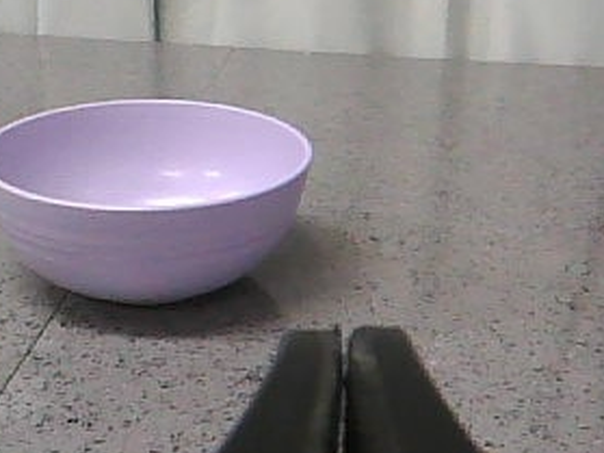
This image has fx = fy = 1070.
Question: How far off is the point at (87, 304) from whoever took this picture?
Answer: Approx. 0.443 m.

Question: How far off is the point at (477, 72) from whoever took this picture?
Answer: Approx. 0.807 m.

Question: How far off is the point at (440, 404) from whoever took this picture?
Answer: Approx. 0.100 m.

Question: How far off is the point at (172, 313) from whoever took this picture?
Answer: Approx. 0.437 m.

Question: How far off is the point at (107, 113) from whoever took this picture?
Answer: Approx. 0.496 m.

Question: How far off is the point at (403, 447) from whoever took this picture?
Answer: Approx. 0.092 m.

